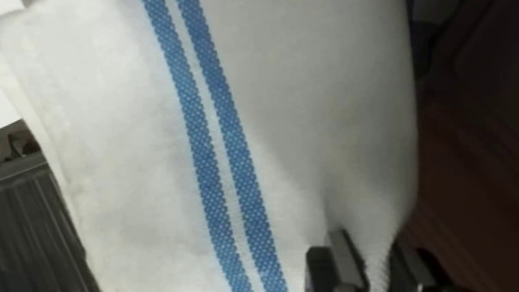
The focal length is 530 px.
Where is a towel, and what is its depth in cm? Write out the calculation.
Pixel: (199, 64)
Opposite edges: (40, 142), (415, 118)
Size in the image = √((415 − 40)² + (142 − 118)²) = 376 px
Real size ≈ 13.4 cm
Depth = focal length × real size ÷ size in the image = 530 × 13.4 ÷ 376 = 18.9 cm
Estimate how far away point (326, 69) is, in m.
0.172
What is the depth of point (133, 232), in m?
0.199
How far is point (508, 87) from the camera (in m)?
0.430
